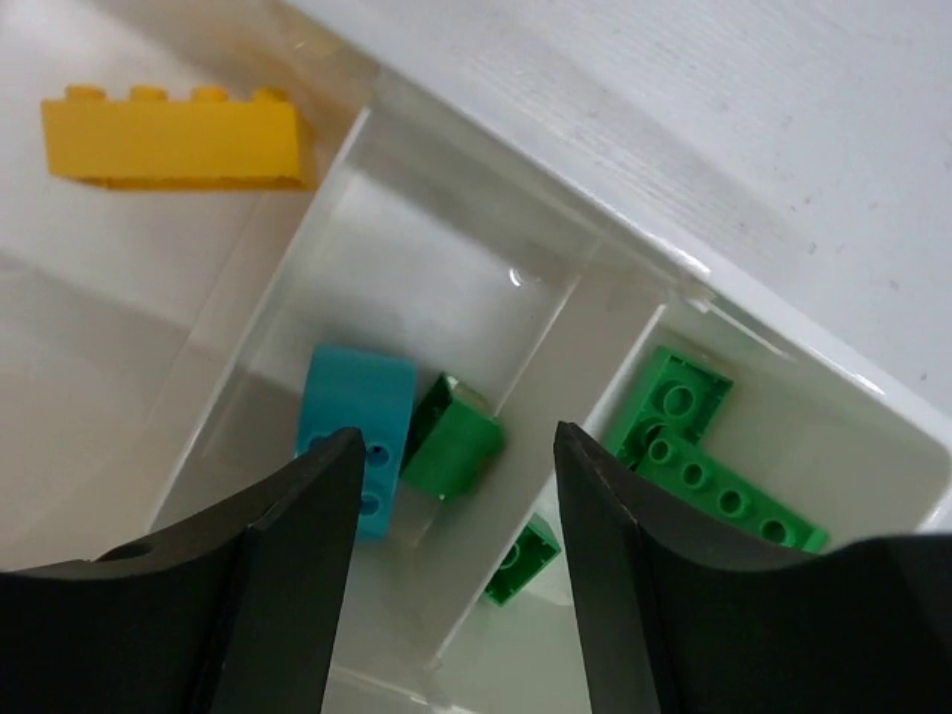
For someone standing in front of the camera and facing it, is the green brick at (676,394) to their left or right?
left
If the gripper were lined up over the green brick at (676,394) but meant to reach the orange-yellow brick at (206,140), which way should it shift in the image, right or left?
left
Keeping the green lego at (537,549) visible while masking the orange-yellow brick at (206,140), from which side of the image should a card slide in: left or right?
left
